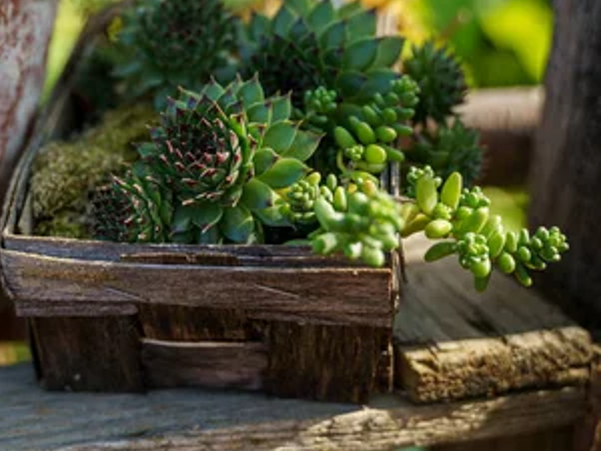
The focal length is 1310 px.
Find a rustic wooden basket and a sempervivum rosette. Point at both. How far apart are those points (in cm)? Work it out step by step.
Rustic wooden basket: at (191, 291), depth ≈ 43.9 cm
Sempervivum rosette: at (227, 161), depth ≈ 43.3 cm
Offset across the image ≈ 4.6 cm
Depth offset = 43.9 - 43.3 = 0.6 cm
Total distance = sqrt(offset across the image^2 + depth offset^2) = sqrt(4.6^2 + 0.6^2) = 4.6 cm
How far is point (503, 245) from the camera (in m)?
0.430
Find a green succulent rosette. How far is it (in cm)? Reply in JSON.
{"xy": [319, 49], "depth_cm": 50.3}
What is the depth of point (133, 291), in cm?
44.3
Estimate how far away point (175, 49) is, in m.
0.530
